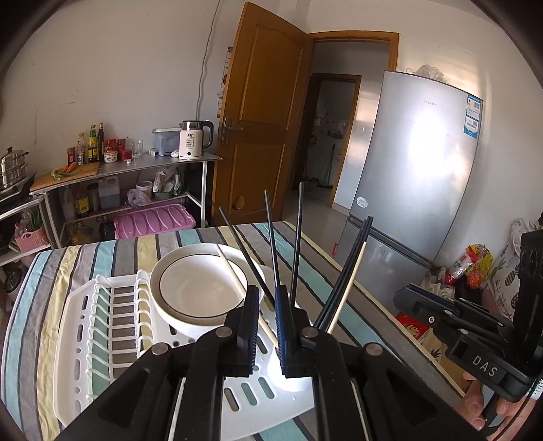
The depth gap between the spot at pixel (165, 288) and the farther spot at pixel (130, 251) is 141 millimetres.
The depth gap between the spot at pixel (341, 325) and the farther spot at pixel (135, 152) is 818 millimetres.
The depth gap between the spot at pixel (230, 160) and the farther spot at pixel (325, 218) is 1173 millimetres.
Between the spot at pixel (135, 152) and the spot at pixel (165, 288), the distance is 1357 millimetres.
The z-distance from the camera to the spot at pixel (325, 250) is 1937 millimetres.
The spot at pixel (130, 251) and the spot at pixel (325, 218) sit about 2469 millimetres from each other.
